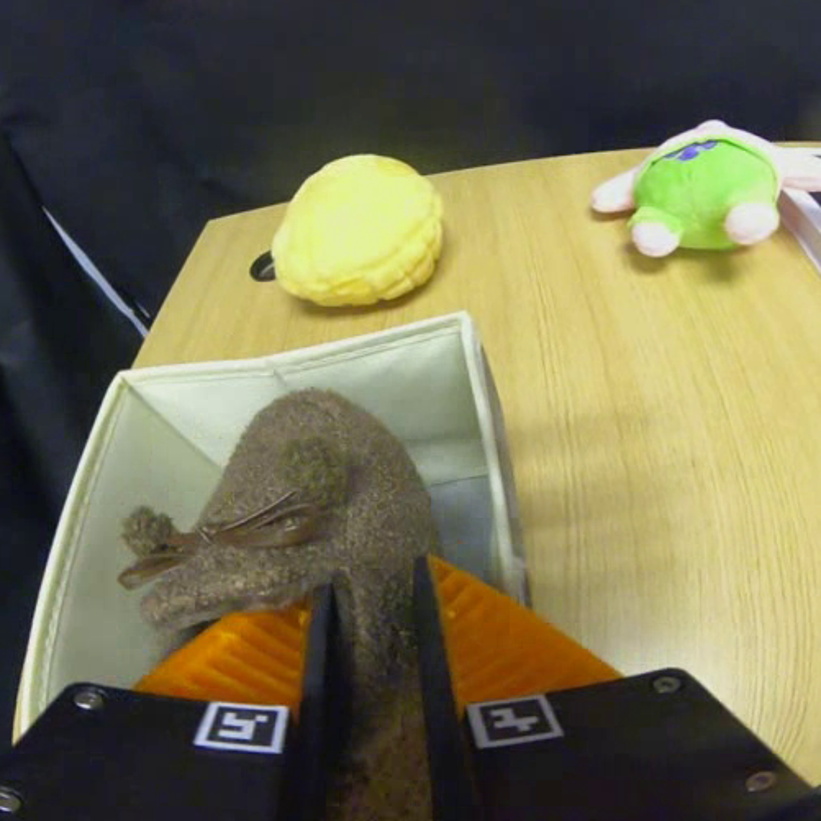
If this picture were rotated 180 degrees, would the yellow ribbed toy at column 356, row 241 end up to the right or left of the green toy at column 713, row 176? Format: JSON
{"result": "right"}
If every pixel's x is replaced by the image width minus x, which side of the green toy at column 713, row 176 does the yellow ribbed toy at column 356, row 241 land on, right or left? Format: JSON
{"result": "right"}
